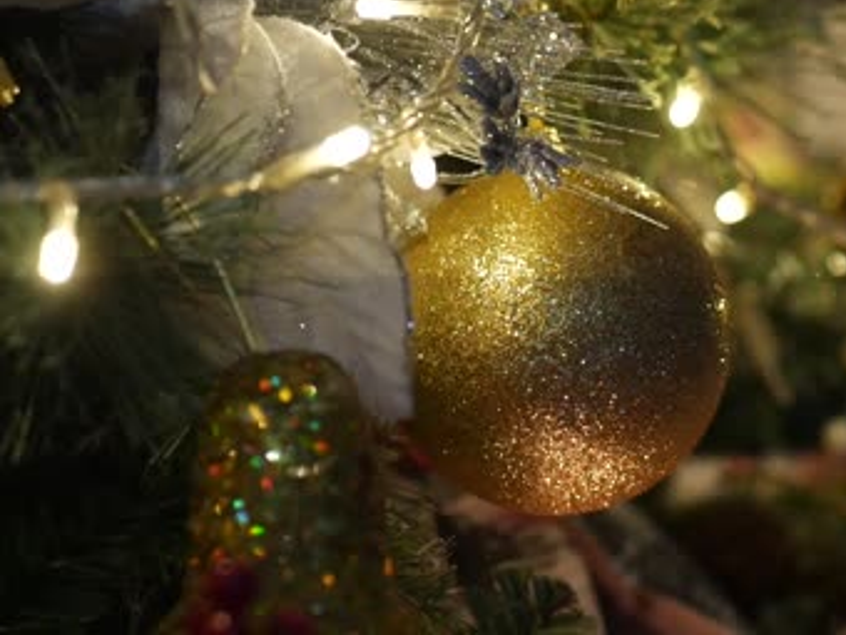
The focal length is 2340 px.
What's the actual width across the large gold ornament near (563, 342)? The true width of the large gold ornament near (563, 342) is 78 mm.
Looking at this photo, is the large gold ornament near (563, 342) or the string light near (60, 237) farther from where the picture was taken? Between the large gold ornament near (563, 342) and the string light near (60, 237), the object deeper in the scene is the large gold ornament.
what length is the string light near (60, 237) The span of the string light near (60, 237) along its longest direction is 20 mm.
What's the range from the camera to the warm white bulb near (389, 8)? Measured from the camera, the warm white bulb near (389, 8) is 607 mm away.
